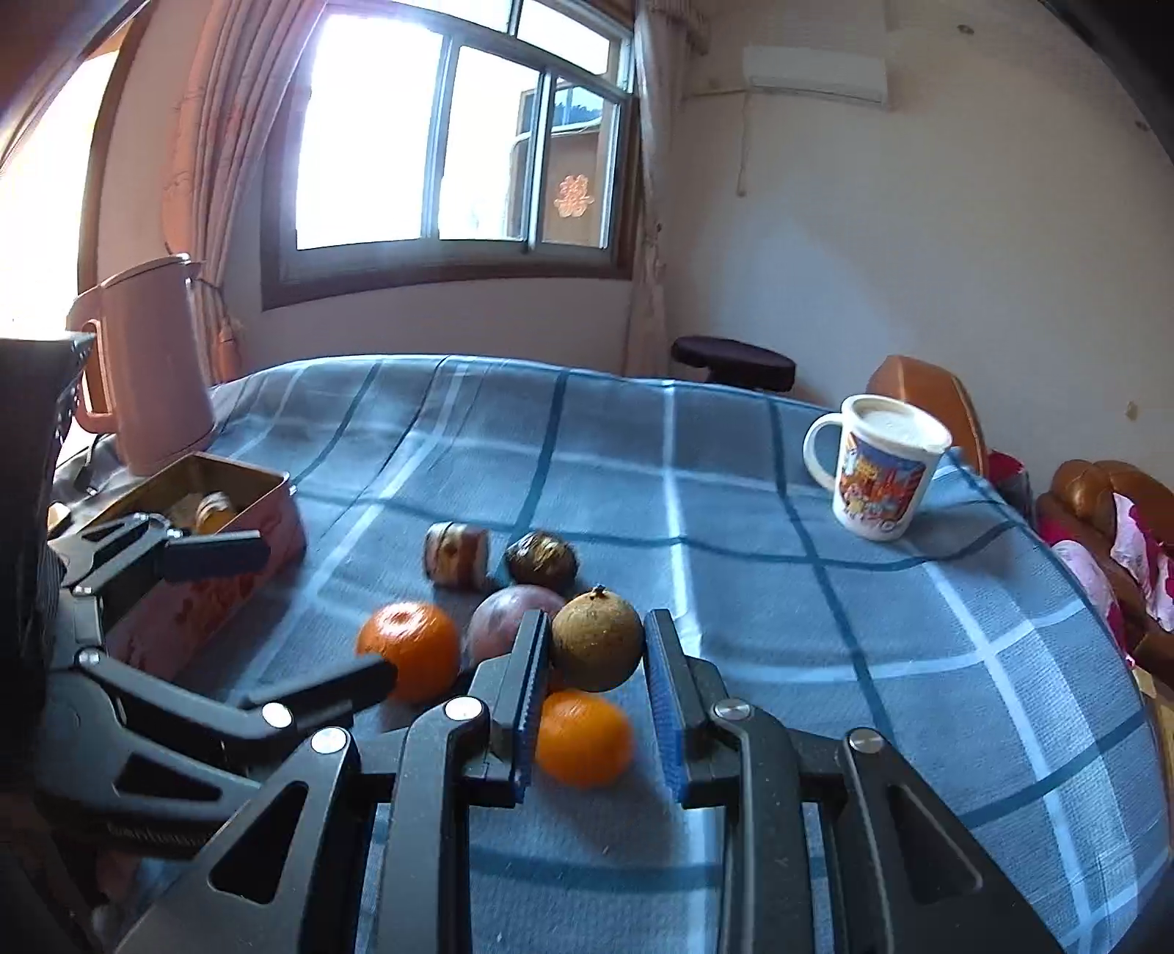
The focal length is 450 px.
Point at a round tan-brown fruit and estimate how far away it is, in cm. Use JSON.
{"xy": [596, 646], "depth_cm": 10.5}
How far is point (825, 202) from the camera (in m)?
1.68
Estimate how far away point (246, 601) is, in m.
0.20
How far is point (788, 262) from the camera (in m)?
1.95
